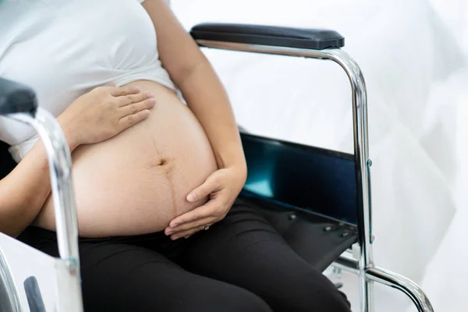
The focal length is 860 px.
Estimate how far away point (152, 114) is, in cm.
156.0
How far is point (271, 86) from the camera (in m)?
2.367
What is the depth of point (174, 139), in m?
1.551
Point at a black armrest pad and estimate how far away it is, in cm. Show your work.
Pixel: (268, 36)
Endpoints: (190, 31), (343, 40)
Apparent size = √((343 - 190)² + (40 - 31)²) = 153 px
Physical size ≈ 29.0 cm
Depth = focal length · physical size / apparent size = 860 · 29.0 / 153 = 163.0 cm
